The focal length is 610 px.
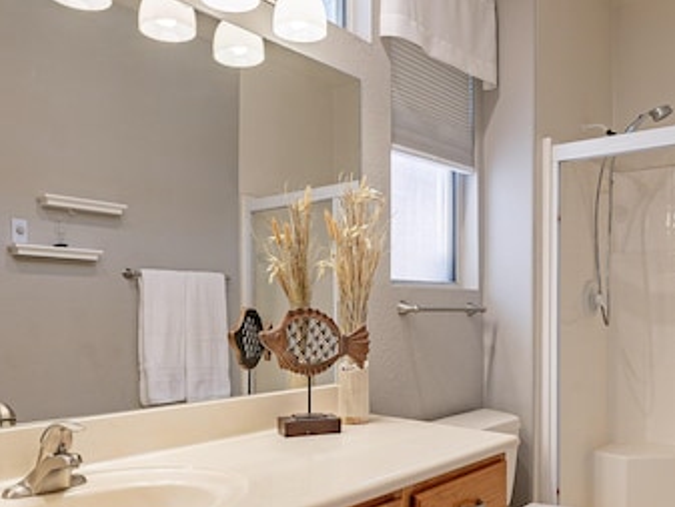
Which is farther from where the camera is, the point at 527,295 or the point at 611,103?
the point at 611,103

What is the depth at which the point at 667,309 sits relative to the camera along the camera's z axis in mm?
2821

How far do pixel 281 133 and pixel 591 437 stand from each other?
196 cm

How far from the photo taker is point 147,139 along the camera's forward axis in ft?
4.92

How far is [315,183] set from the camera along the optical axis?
73.6 inches

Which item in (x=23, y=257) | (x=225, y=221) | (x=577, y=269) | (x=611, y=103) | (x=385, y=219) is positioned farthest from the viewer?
(x=611, y=103)

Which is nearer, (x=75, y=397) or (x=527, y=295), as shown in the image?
(x=75, y=397)

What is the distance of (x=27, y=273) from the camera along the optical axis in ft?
4.19

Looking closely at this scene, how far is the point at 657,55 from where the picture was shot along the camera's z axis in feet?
9.81

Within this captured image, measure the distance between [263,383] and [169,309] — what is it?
0.36 metres

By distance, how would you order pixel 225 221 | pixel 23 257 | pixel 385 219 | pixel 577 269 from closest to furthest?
1. pixel 23 257
2. pixel 225 221
3. pixel 385 219
4. pixel 577 269

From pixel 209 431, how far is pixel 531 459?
4.86ft

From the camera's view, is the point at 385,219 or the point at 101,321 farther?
the point at 385,219

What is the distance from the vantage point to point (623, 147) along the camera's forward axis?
91.4 inches

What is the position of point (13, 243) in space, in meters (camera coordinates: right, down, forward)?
(-0.65, -0.02, 1.26)

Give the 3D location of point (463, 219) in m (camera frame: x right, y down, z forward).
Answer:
(0.54, -0.14, 2.59)

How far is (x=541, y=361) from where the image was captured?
2.44 meters

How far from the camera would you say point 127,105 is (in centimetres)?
148

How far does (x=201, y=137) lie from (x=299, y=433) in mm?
802

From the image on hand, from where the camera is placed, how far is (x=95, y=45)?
1.43 meters

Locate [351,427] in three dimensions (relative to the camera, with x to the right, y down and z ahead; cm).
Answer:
(4, 49, 167)

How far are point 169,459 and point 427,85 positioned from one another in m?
1.67

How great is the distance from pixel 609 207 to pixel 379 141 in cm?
136
